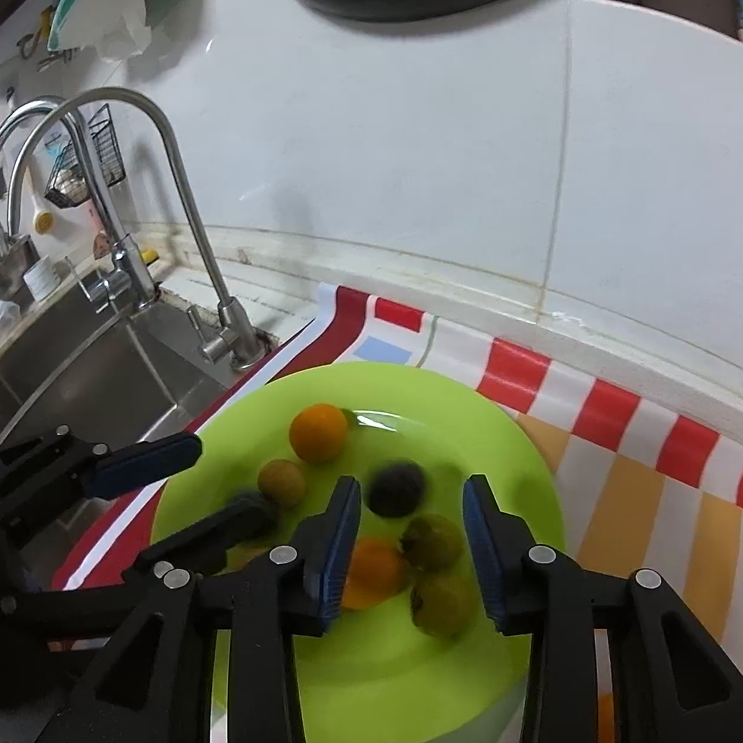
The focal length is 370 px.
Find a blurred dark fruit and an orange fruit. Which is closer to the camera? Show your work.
Blurred dark fruit: pixel (395, 489), depth ≈ 17.9 cm
Orange fruit: pixel (373, 570), depth ≈ 13.8 cm
Compare the depths: 13.8 < 17.9
Closer: orange fruit
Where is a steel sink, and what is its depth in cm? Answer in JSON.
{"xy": [97, 365], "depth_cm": 38.3}
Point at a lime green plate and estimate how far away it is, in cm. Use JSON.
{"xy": [465, 419], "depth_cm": 20.5}
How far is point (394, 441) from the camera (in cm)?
21.1
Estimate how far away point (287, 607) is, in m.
0.06
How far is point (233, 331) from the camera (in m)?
0.27
